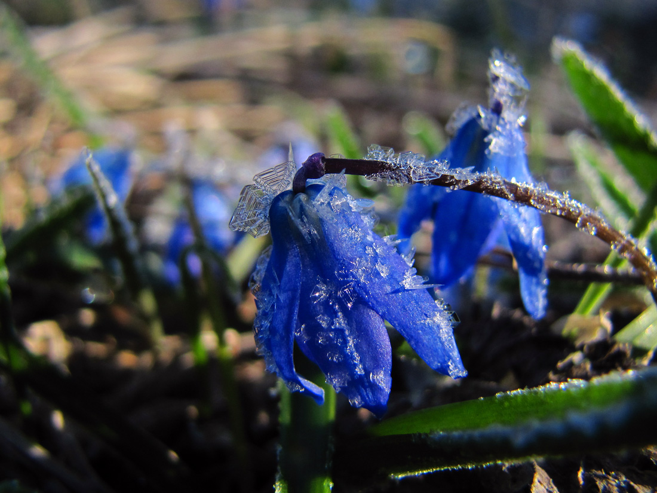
The scene depth at point (518,344) is six centimetres.
The scene depth at the green leaf near (510,407) is four centimetres.
The scene depth at the frost crystal on petal near (261,199) is five centimetres.
The scene depth at the blue petal near (338,320) is four centimetres.
The scene depth at point (298,331) is four centimetres.
The scene depth at point (277,309) is four centimetres.
